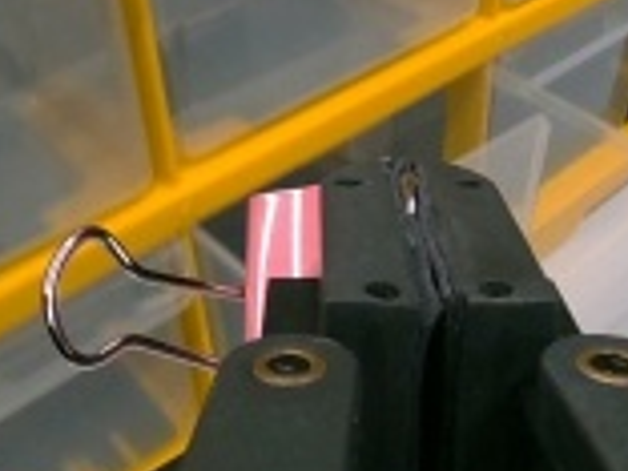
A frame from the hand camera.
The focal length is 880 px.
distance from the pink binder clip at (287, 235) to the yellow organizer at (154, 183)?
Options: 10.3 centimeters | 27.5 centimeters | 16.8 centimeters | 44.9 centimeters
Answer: 10.3 centimeters
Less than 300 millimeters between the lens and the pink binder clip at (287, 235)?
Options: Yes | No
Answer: Yes
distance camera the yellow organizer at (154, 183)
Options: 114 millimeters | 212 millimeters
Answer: 212 millimeters
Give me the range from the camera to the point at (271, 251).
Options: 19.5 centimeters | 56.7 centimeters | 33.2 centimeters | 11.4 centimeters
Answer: 11.4 centimeters
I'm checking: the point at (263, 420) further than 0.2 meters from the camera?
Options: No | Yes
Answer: No
